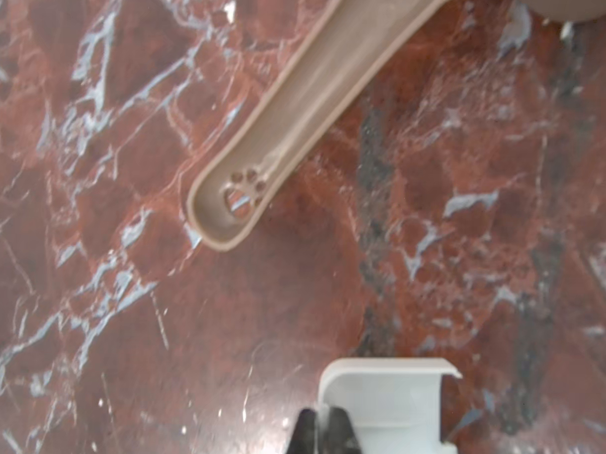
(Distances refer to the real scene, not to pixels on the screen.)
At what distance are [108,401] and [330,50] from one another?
149mm

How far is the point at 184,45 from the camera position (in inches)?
4.92

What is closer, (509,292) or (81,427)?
(509,292)

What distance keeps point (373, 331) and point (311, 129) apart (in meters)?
0.060

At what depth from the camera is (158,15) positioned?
0.421 ft

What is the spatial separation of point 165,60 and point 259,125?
6.0cm

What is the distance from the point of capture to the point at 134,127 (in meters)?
0.133

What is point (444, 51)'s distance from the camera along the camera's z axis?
96mm

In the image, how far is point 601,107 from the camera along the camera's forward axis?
8.4cm

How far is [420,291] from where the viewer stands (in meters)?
0.100

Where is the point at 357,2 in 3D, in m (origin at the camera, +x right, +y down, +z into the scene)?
(0.014, -0.051, 0.083)

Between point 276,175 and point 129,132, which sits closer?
point 276,175

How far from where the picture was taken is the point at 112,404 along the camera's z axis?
0.457ft

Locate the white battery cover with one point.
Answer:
(395, 412)

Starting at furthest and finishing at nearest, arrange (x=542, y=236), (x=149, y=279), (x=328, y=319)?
(x=149, y=279) → (x=328, y=319) → (x=542, y=236)

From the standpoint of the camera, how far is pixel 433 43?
0.320 ft

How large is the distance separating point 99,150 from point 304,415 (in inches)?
4.79

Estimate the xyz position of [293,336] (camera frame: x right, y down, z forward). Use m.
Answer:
(-0.003, 0.035, 0.113)
